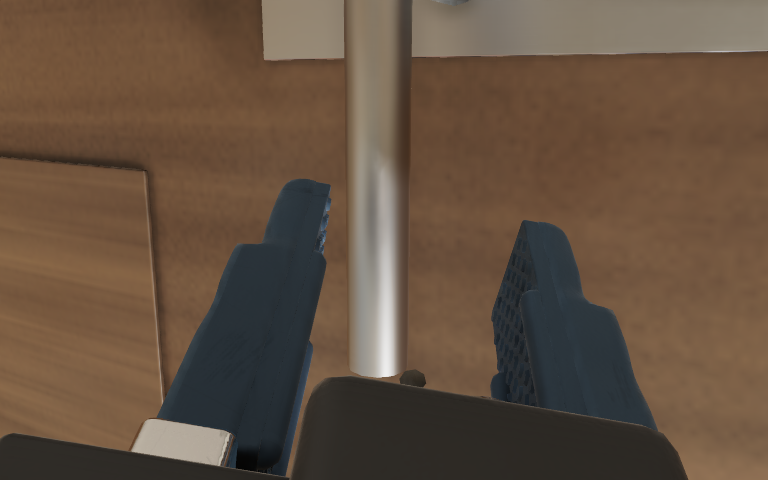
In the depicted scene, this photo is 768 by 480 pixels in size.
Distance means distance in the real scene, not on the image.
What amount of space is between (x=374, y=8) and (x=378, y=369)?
0.319 ft

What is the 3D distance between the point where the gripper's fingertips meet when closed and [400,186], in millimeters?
29

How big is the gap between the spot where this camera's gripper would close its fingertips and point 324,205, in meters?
0.028

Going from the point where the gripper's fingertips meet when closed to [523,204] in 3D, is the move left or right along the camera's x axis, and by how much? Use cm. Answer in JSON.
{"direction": "right", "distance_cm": 3.9}

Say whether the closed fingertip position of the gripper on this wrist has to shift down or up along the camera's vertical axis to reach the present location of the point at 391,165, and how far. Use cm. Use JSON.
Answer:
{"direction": "up", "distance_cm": 2.2}

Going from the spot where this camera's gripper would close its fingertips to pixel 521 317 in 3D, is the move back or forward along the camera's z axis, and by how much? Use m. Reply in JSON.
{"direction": "back", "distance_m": 0.032}

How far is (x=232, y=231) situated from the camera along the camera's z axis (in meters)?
0.288

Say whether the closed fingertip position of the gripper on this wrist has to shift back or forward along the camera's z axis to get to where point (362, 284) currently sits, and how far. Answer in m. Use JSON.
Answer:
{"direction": "forward", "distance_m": 0.028}

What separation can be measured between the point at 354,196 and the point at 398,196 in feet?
0.039

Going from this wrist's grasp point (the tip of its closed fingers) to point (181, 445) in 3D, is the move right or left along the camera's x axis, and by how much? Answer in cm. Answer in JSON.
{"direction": "left", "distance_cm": 3.2}

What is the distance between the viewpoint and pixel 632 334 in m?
0.213

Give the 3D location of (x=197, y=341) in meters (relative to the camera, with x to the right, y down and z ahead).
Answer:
(-0.028, 0.015, 0.100)

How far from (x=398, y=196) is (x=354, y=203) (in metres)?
0.012

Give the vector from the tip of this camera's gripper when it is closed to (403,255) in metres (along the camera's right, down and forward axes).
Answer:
(-0.002, 0.002, 0.029)

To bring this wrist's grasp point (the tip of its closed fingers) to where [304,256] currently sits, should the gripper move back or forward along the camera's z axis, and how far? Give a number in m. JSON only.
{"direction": "back", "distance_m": 0.034}

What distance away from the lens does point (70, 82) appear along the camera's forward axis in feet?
1.051

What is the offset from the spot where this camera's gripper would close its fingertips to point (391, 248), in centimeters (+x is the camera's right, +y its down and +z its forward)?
(-0.5, 0.0, 2.6)

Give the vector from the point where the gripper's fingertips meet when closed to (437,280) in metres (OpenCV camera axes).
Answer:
(0.012, 0.012, 0.086)

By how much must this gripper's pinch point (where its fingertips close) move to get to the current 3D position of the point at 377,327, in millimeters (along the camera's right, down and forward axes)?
(-9, 22, 30)

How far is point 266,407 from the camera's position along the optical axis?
9.3 cm
